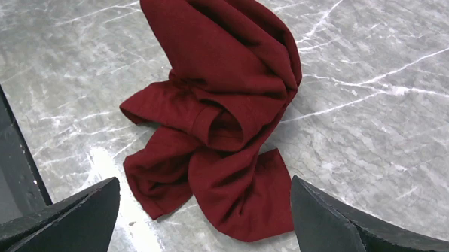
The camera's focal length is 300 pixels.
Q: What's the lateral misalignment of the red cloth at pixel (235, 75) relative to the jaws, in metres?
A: 0.025 to the right
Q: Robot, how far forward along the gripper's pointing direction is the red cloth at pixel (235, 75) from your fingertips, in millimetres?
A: 158
